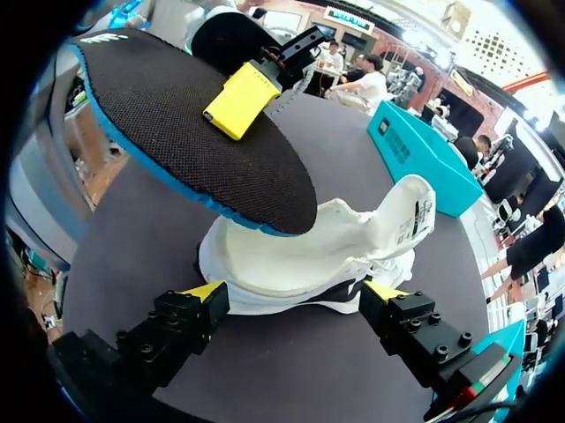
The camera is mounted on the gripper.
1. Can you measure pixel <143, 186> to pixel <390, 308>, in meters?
0.374 m
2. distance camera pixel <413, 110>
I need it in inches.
132.2 in
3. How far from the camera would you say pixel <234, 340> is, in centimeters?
16.9 cm
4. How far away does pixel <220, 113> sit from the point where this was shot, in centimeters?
6.2 cm
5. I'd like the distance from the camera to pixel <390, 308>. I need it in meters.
0.071 m
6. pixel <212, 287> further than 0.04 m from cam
Yes
